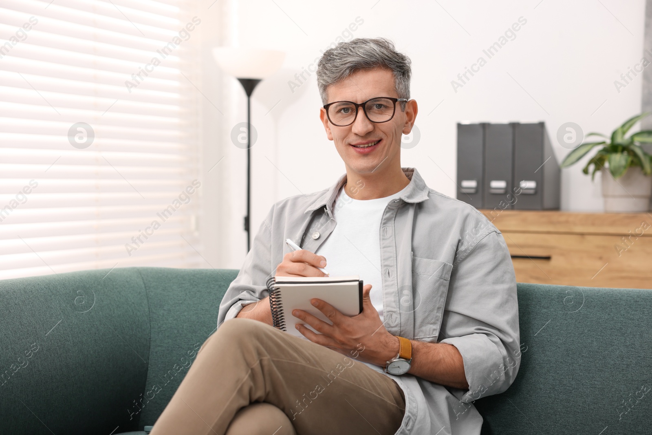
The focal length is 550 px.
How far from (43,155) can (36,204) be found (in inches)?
8.8

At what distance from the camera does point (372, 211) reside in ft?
4.90

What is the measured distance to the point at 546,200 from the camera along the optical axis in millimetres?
2383

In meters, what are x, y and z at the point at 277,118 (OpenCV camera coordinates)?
(-0.30, -0.61, 3.40)

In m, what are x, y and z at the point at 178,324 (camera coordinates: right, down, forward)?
(-0.44, 0.32, 1.65)

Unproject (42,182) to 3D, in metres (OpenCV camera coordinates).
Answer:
(-1.28, -0.16, 2.47)

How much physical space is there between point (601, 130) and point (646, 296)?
1.54 meters

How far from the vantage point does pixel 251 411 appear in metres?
1.03

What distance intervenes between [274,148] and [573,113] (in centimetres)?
171

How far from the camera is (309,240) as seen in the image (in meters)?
1.51

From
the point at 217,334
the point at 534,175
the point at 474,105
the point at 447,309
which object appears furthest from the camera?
the point at 474,105

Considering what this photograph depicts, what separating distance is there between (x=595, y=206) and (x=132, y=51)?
96.4 inches

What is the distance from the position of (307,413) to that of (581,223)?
1.59 m

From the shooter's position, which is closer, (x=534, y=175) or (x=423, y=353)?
(x=423, y=353)

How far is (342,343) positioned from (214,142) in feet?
7.90

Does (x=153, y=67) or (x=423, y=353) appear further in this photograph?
(x=153, y=67)

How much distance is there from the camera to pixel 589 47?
8.46ft

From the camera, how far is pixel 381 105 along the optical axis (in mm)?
1460

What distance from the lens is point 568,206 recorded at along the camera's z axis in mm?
2660

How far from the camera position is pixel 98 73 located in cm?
269

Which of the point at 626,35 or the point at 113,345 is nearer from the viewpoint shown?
the point at 113,345

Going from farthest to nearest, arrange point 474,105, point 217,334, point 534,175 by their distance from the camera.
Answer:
point 474,105 → point 534,175 → point 217,334

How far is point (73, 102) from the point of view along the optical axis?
2.58 m
